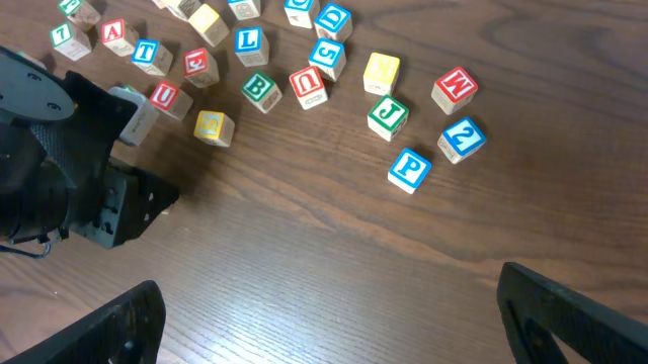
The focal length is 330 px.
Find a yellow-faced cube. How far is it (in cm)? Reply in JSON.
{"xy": [381, 74], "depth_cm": 33.3}
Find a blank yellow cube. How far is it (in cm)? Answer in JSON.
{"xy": [206, 20], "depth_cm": 38.4}
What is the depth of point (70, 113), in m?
0.218
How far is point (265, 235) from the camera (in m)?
0.350
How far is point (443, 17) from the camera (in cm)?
36.7
